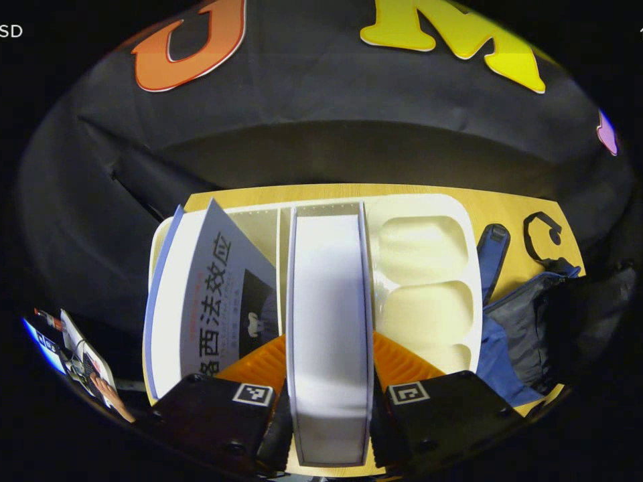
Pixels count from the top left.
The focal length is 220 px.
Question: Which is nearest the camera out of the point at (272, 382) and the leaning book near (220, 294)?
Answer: point at (272, 382)

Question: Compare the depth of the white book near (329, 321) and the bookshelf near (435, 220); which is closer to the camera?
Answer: white book

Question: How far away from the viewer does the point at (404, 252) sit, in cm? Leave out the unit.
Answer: 18.8

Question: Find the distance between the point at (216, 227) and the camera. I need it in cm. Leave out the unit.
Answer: 13.0

